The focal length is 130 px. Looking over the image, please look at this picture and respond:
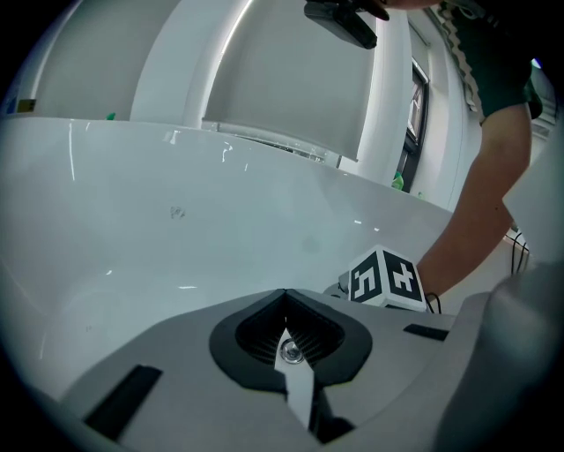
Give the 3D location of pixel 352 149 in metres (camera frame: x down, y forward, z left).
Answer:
(-0.391, 0.575, -0.353)

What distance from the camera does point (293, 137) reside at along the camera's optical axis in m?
0.481

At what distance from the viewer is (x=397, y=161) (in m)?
0.473

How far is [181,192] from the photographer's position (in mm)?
258

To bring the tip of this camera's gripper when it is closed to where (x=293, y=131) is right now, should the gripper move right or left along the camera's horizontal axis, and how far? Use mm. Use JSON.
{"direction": "right", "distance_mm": 35}

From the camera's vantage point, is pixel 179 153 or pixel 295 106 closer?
pixel 179 153

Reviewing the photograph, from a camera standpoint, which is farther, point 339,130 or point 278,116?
point 339,130

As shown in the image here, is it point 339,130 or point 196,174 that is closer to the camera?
point 196,174

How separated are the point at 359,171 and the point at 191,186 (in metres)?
0.734

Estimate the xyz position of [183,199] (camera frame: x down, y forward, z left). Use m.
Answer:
(-0.064, 0.262, 0.229)

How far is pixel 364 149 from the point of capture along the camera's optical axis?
56.7 cm

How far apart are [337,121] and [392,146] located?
0.275 metres

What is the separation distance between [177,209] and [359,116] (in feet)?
2.766

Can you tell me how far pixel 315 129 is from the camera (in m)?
0.491

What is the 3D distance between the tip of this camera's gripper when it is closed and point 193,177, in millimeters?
302

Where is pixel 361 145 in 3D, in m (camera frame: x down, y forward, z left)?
(-0.427, 0.575, -0.411)

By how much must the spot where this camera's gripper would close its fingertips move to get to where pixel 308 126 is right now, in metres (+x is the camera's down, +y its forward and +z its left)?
(-0.475, 0.369, -0.100)

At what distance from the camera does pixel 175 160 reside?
0.230m

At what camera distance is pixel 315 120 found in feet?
1.548

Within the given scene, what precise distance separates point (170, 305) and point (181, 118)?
0.517 meters

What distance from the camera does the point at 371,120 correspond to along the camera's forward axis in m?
0.493

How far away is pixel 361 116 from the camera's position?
502 mm

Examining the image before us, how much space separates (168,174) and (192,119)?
0.232 metres

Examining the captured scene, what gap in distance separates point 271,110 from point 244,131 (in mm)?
287
